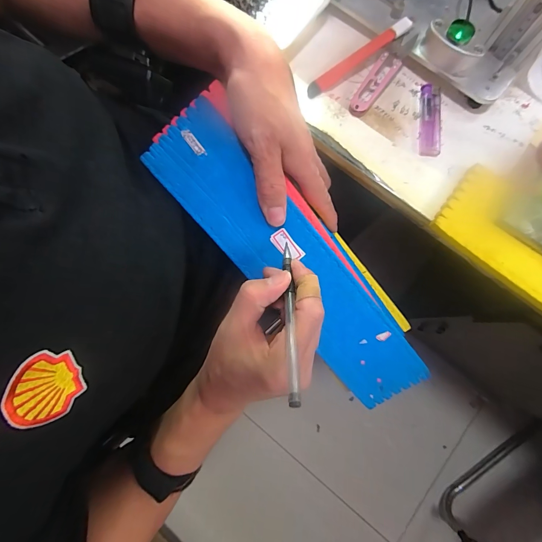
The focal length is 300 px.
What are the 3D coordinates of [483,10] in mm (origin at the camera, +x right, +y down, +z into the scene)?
(228, -281, 296)

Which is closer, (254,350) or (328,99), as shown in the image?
(254,350)

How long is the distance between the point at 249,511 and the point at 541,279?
2.753 feet

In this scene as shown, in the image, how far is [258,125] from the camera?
22.2 centimetres

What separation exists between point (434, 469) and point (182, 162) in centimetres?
97.2

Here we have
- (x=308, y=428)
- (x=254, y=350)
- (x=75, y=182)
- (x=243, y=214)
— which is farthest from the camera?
(x=308, y=428)

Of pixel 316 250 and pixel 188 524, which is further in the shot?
pixel 188 524

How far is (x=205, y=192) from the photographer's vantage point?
10.65 inches

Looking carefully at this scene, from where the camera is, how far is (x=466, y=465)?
2.621ft

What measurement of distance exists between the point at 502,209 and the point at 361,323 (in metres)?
0.17

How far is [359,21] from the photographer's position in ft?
1.01

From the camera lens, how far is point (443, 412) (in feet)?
2.86

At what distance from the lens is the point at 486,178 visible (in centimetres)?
27.2

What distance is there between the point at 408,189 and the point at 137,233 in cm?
25.0

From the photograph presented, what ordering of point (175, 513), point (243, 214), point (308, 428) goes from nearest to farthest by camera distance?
1. point (243, 214)
2. point (175, 513)
3. point (308, 428)

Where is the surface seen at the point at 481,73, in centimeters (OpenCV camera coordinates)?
(20.7, -19.5, 27.6)

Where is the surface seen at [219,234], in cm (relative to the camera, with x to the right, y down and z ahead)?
(-4.7, -3.6, 28.3)

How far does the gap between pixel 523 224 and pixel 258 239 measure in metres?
0.24

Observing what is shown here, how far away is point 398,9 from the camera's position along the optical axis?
0.28 m

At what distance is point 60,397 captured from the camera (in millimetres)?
182

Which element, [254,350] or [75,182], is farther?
[254,350]

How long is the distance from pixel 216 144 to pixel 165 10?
0.10 m

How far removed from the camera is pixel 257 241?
28.3 centimetres
